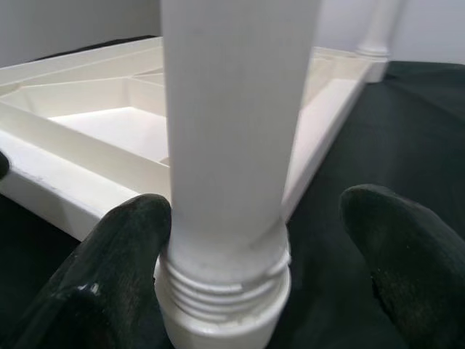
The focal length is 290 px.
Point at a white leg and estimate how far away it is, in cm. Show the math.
Location: (375, 45)
Opposite edges: (364, 35), (390, 42)
Apparent size = √((390 - 364)² + (42 - 35)²) = 27 px
True size ≈ 3.6 cm
Distance from the camera = focal length × true size / apparent size = 290 × 3.6 / 27 = 38.7 cm
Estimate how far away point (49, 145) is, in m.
0.176
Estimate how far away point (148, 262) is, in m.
0.072
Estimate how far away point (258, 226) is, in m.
0.072
